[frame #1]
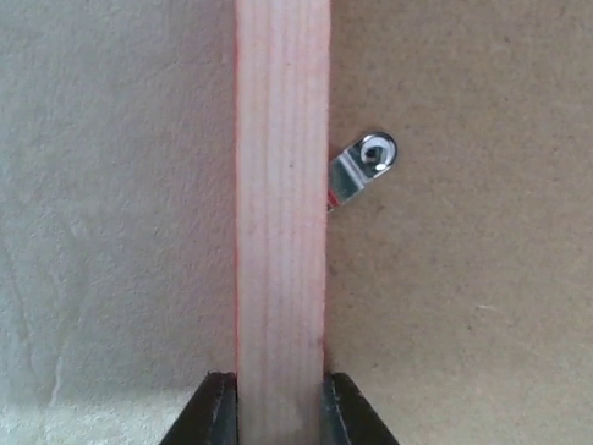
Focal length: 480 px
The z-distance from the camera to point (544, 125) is 10.8cm.
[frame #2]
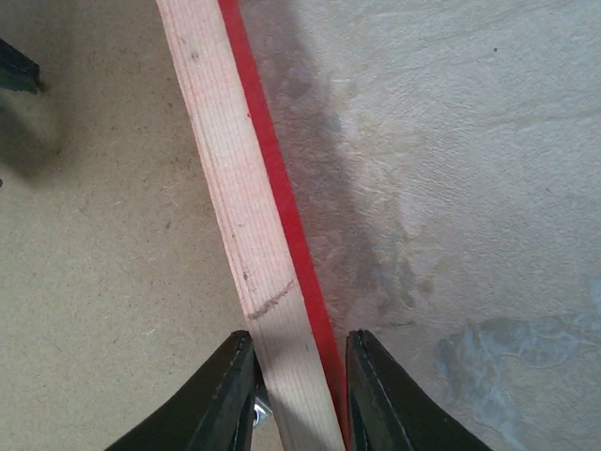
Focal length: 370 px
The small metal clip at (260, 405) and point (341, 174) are 6.4cm apart.
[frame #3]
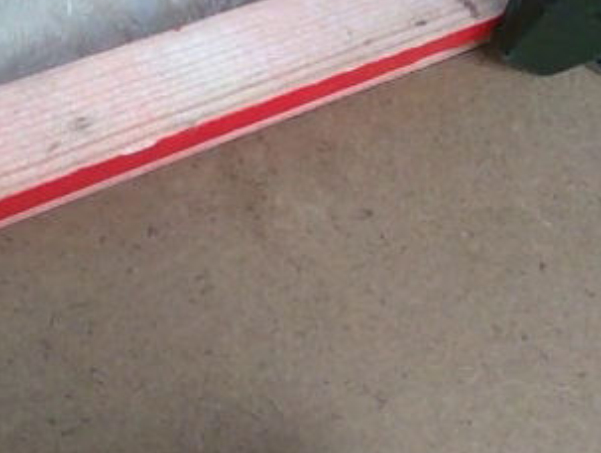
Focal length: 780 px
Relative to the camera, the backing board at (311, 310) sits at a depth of 11.5cm.
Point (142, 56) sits 10.9cm from the camera.
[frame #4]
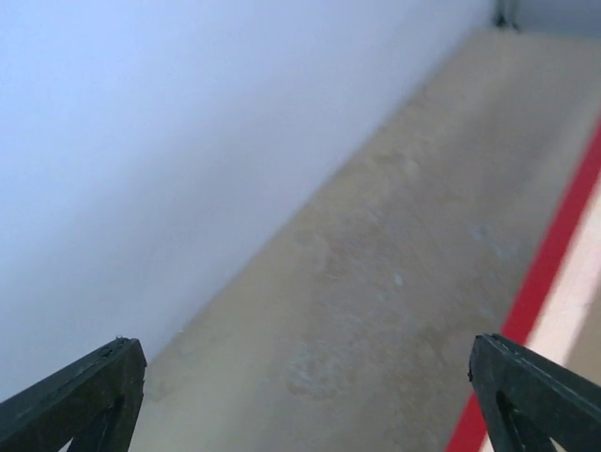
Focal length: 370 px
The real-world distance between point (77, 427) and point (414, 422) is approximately 34.8cm.
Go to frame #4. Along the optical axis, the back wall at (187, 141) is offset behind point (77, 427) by 31.7cm.
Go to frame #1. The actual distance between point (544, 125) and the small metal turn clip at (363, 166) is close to 4.2cm.
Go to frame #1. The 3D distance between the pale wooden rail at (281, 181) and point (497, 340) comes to 6.5cm.
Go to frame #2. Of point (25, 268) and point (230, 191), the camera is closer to point (230, 191).
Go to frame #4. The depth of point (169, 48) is 33.0cm.
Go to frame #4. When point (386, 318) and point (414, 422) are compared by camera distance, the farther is point (386, 318).
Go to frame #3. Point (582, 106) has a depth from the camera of 14.0cm.
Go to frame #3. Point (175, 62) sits 11.0cm from the camera.
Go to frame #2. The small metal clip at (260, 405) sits 9.3cm from the camera.
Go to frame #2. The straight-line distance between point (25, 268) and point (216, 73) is 8.7cm.
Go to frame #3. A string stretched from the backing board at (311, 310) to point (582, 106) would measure 6.3cm.
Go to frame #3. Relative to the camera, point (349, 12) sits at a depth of 11.9cm.
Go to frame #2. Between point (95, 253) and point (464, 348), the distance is 10.9cm.
